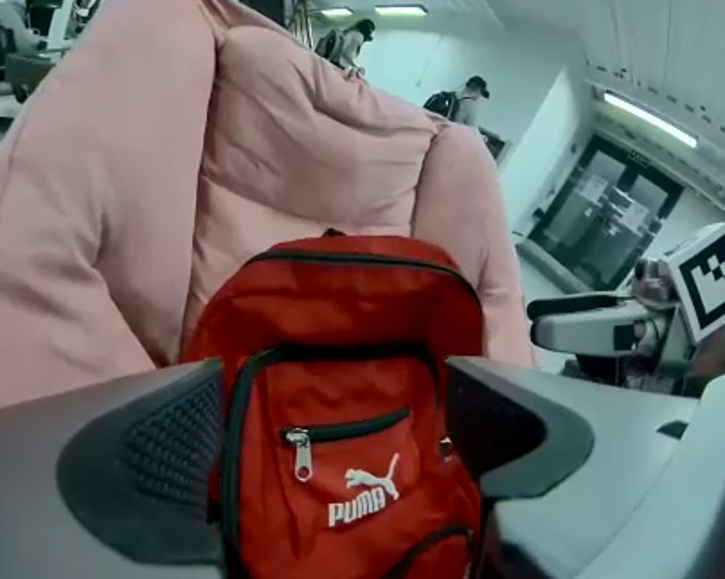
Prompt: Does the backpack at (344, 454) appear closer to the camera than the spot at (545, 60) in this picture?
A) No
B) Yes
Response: B

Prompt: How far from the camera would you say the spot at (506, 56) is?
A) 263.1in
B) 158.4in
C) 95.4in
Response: C

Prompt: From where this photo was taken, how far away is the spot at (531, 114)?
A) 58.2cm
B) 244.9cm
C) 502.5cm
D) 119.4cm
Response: B

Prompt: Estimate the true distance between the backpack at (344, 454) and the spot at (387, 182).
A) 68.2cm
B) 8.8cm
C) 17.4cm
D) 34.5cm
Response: D

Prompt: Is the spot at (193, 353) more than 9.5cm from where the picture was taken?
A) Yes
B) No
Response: A

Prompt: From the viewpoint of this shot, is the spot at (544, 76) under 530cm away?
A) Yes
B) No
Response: A

